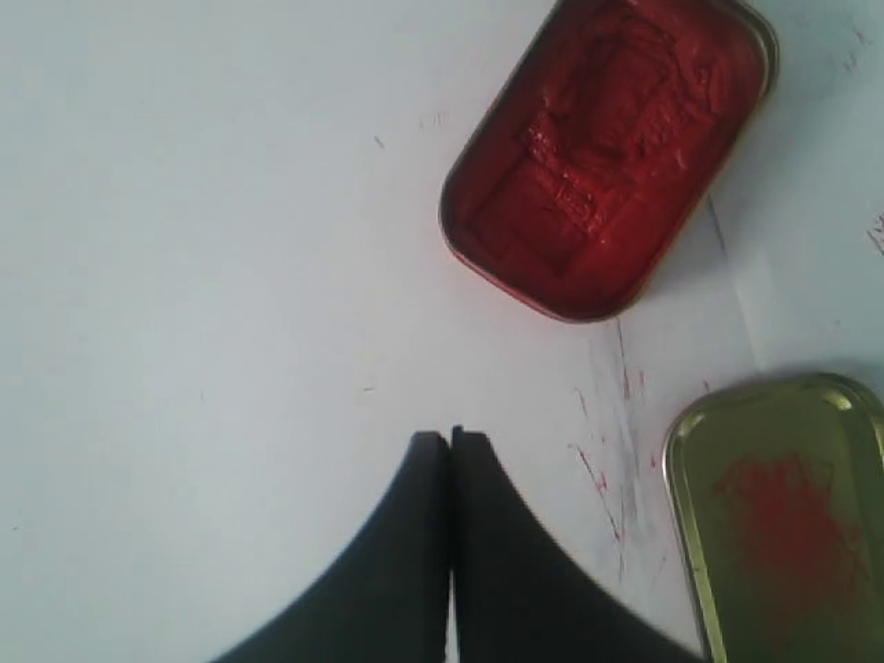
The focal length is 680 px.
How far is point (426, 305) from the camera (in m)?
0.269
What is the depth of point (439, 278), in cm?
27.0
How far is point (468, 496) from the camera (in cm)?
9.2
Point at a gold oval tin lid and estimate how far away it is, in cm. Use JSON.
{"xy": [775, 468], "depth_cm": 25.8}
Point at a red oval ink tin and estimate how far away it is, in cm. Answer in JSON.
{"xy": [618, 118], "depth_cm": 26.1}
